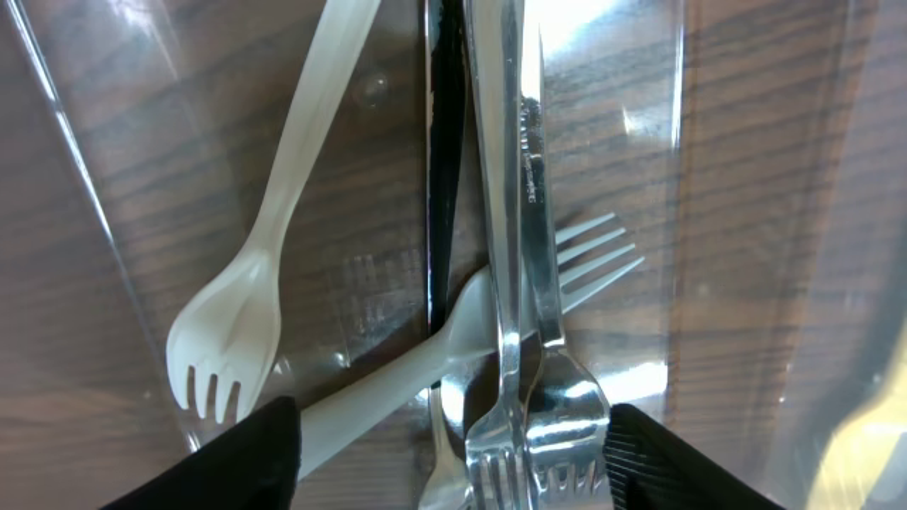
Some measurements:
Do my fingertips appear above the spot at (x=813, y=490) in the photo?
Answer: Yes.
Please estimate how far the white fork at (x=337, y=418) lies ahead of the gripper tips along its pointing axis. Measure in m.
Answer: About 0.044m.
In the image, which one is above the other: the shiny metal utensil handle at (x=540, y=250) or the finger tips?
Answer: The shiny metal utensil handle at (x=540, y=250).
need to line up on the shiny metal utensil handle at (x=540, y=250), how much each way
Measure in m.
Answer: Right 0.024m; up 0.019m.
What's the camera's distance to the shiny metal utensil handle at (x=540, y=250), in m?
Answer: About 0.125m.
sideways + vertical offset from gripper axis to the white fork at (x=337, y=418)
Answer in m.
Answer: Left 0.039m; down 0.045m.
